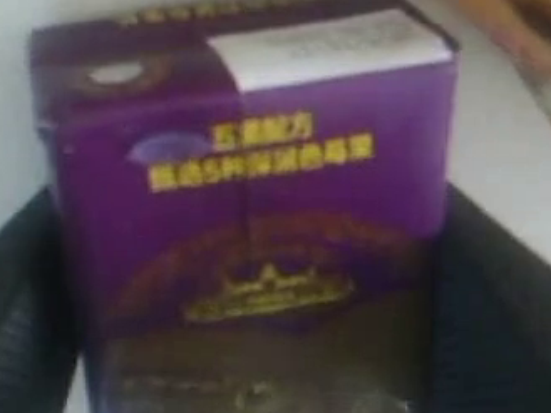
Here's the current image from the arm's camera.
Depth to the spot at pixel column 454, row 273, please. (in inches) Roughly is fine.
4in
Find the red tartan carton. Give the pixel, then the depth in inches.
I can't see the red tartan carton here.
Figure out whether the spot at pixel column 491, row 89 or the spot at pixel column 414, row 383 is nearer the camera.
the spot at pixel column 414, row 383
Quick one: depth of the dark purple carton at column 247, row 214? (in inches) Roughly is fine.
4in
